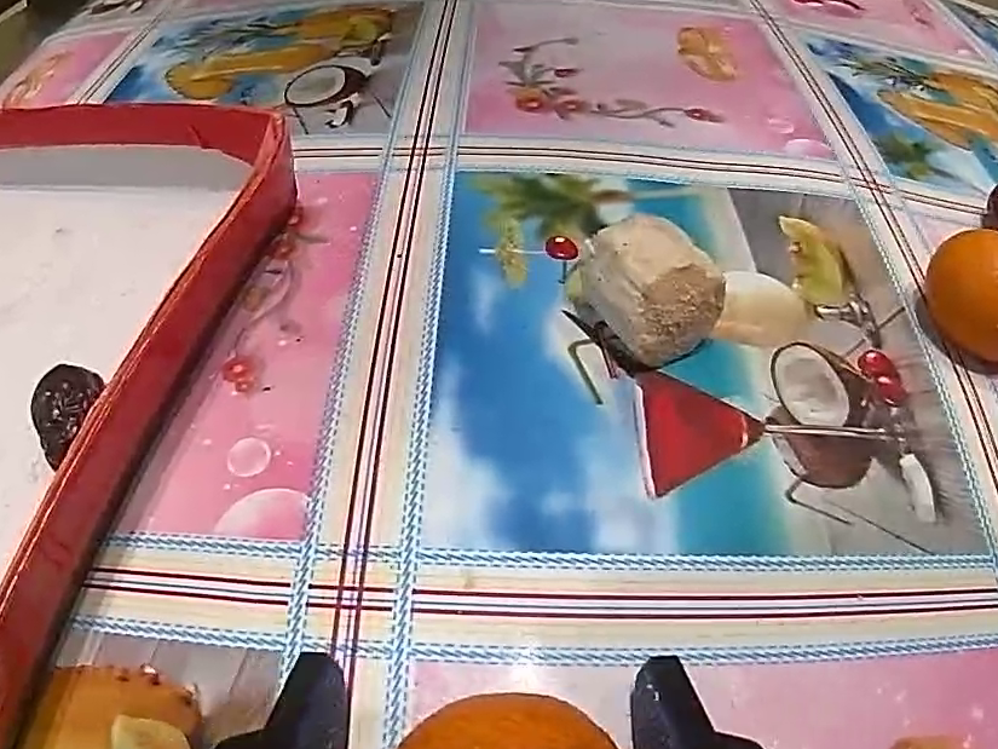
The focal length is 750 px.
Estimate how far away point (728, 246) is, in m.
0.191
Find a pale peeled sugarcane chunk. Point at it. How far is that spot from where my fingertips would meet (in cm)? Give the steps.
Where the fingertips would meet: pixel (488, 673), depth: about 13.1 cm
Pale peeled sugarcane chunk: pixel (650, 281), depth: about 15.0 cm
Ahead = object depth - fingertip depth = 15.0 - 13.1 = 1.9 cm
Right of the fingertips: about 3.4 cm
Down from the fingertips: about -7.6 cm
Total distance = sqrt(ahead^2 + right^2 + down^2) = sqrt(1.9^2 + 3.4^2 + (-7.6)^2) = 8.5 cm
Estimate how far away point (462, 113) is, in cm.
22.7
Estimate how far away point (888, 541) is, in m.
0.143
